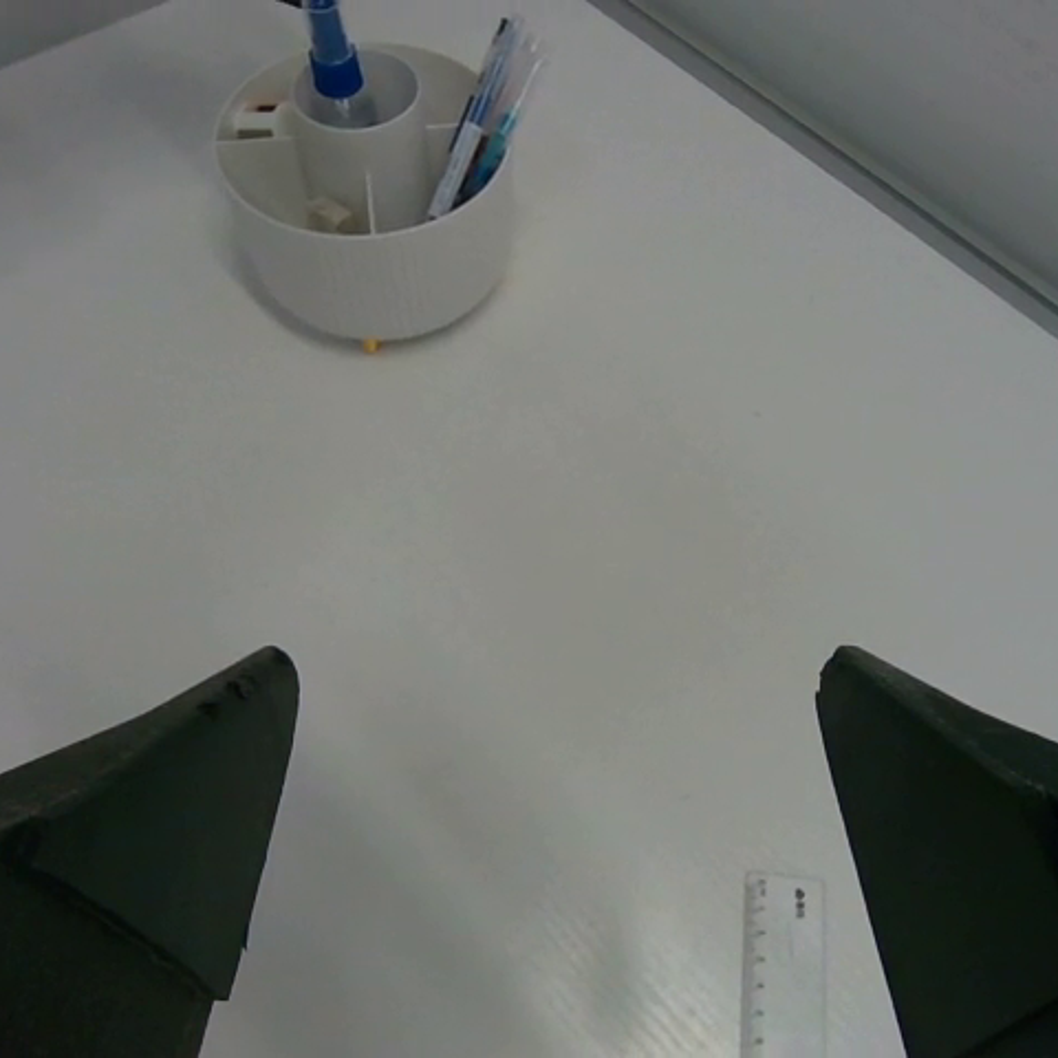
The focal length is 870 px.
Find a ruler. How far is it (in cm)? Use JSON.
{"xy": [785, 970], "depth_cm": 34.9}
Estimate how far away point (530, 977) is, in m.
0.343
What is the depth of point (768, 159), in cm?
57.6
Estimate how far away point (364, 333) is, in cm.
46.4
